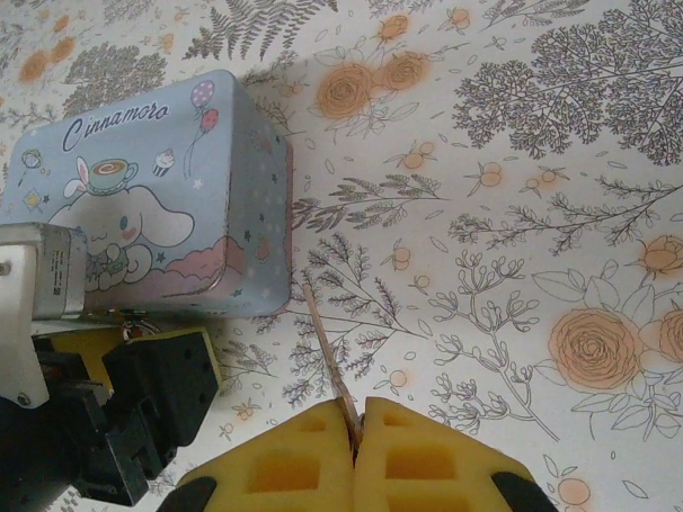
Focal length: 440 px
how much farther the spot at (106, 394) is than the spot at (384, 469)	12.4 centimetres
how much farther the spot at (414, 160) is than the spot at (472, 431)	5.4 centimetres
measured depth of the spot at (397, 397)	23.4 centimetres
the spot at (486, 140) depth value	25.7 centimetres
real distance the spot at (414, 160) to the spot at (397, 397)	14.0 centimetres
the spot at (617, 177) camera depth	22.6 centimetres
